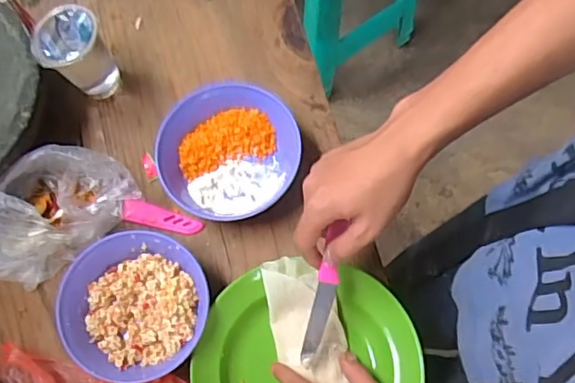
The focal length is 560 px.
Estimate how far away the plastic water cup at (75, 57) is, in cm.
61.6
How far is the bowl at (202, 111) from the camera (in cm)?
59.8
